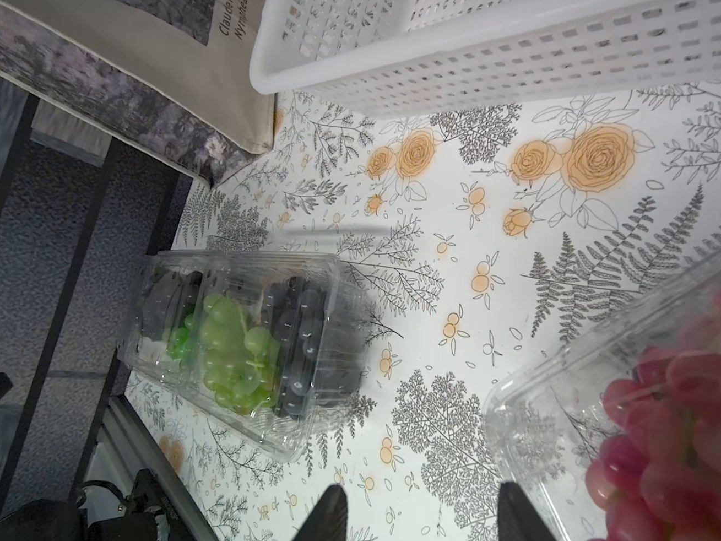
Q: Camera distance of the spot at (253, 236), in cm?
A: 46.7 centimeters.
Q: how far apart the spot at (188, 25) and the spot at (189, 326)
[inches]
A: 12.9 inches.
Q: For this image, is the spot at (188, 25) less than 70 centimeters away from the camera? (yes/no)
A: Yes.
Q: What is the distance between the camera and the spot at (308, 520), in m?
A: 0.080 meters.
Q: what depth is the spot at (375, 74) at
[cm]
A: 23.6 centimeters.
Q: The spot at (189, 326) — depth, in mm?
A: 387 millimeters.
